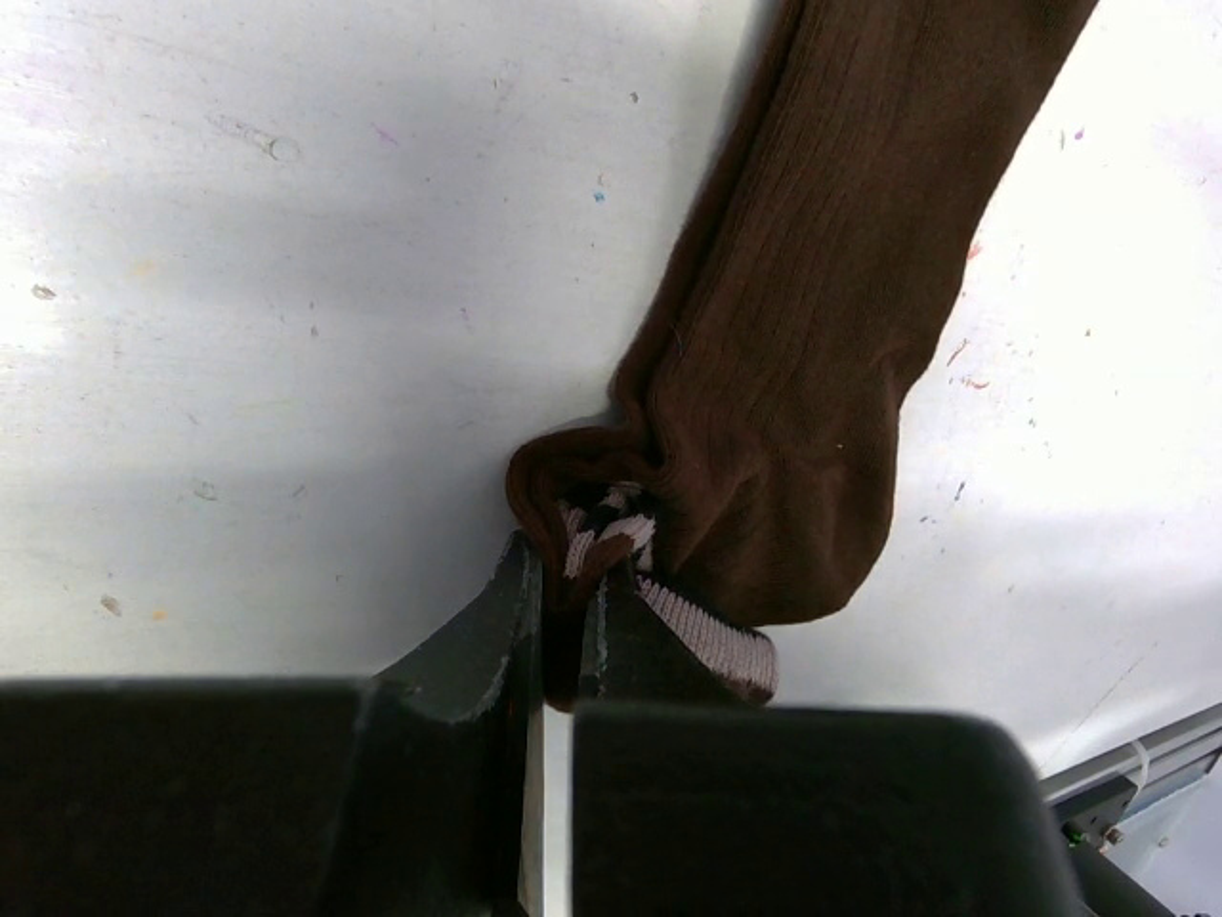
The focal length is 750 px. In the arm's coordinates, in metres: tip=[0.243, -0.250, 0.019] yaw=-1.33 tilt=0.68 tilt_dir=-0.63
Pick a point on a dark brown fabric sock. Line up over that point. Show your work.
Dark brown fabric sock: pixel (787, 339)
Going straight down, the gripper lands at: (551, 524)
Error right in the image: about 0.054 m
Error up in the image: about 0.035 m
Image right, in the arm's axes = (cos(yaw), sin(yaw)) = (cos(-1.33), sin(-1.33)) = (0.238, -0.971)
Image up, in the arm's axes = (-sin(yaw), cos(yaw)) = (0.971, 0.238)
Move = error right * image right + error up * image up = 0.054 * (0.238, -0.971) + 0.035 * (0.971, 0.238) = (0.047, -0.044) m
New position = tip + move = (0.243, -0.250) + (0.047, -0.044) = (0.290, -0.294) m
Distance to move = sqrt(0.047^2 + (-0.044)^2) = 0.064 m
Lined up to begin with (within 0.02 m)? 0.064 >= 0.02, so no
